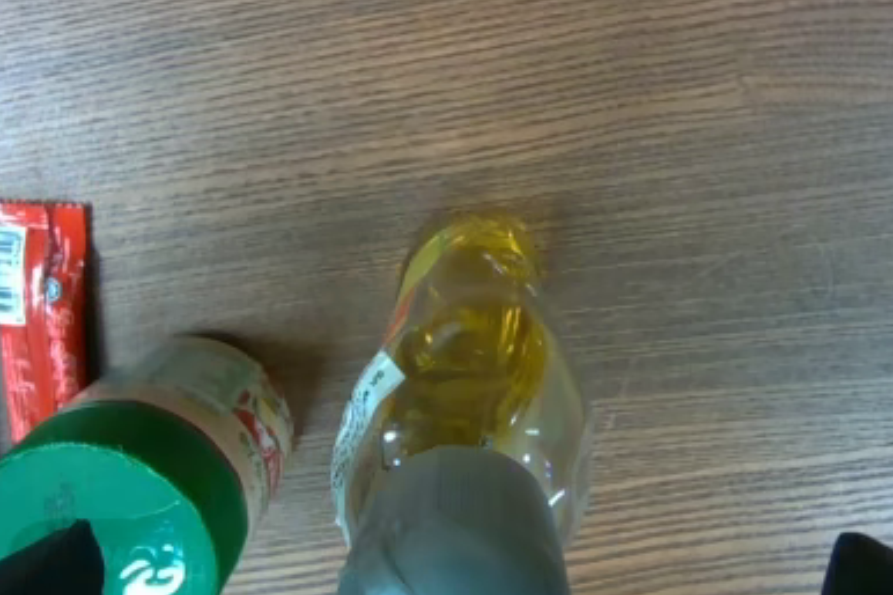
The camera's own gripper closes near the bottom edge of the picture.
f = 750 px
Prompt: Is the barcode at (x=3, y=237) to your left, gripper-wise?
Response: Yes.

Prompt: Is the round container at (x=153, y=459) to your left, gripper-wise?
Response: Yes.

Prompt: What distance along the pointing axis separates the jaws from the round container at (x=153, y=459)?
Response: 7.4 cm.

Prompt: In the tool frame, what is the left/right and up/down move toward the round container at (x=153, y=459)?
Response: 7.4 cm left; 3.9 cm down.

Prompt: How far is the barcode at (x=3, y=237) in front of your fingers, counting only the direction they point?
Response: 15.5 cm.

